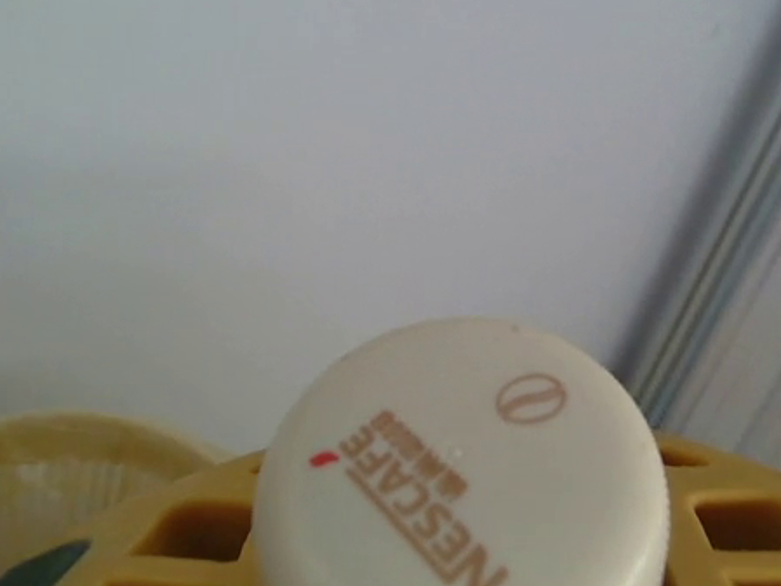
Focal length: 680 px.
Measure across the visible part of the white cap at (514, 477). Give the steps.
Physical size ≈ 3.5 cm
Endpoints: (260, 477), (663, 477)
Size in the image = 663 - 260 = 403 px
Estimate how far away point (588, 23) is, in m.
0.623
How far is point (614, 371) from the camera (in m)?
0.979
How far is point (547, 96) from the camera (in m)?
0.639
